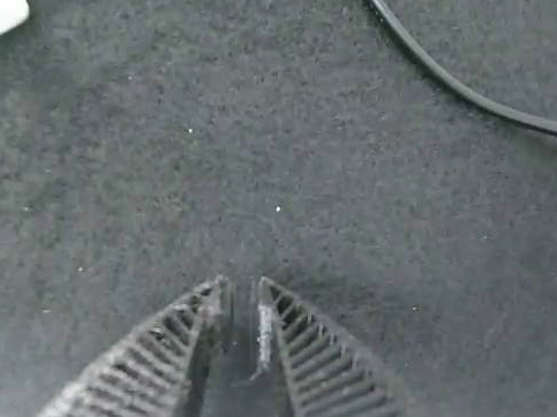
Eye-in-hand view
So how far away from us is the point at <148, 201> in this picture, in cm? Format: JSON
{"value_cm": 13.6}

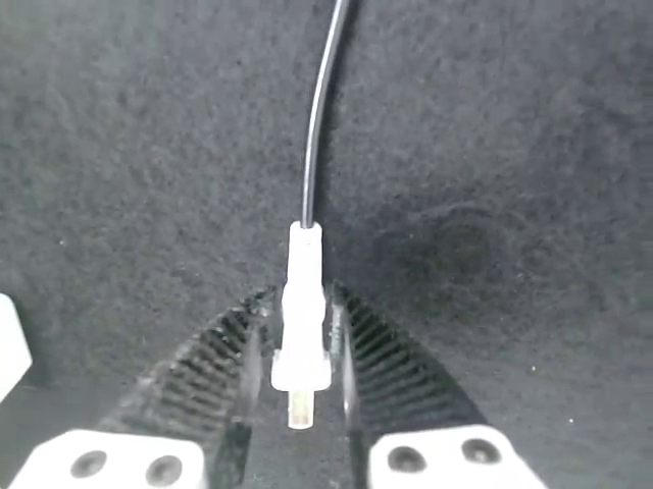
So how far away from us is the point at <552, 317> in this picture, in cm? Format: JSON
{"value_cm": 12.6}

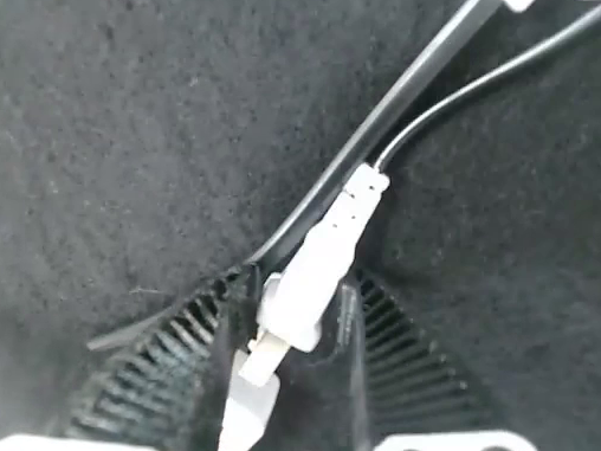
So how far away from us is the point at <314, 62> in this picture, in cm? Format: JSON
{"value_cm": 10.2}

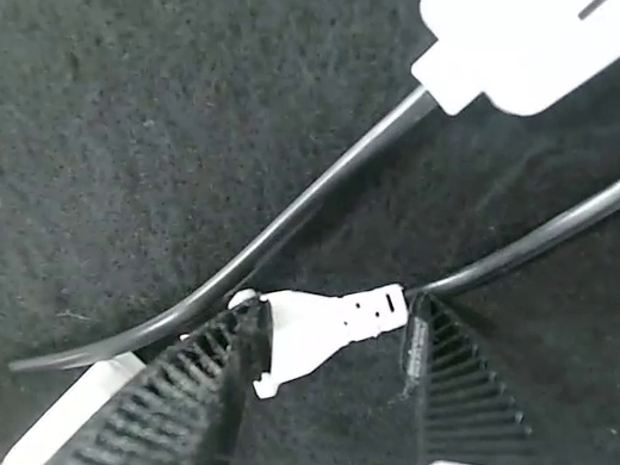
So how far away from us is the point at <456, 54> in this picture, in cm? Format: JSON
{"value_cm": 9.2}

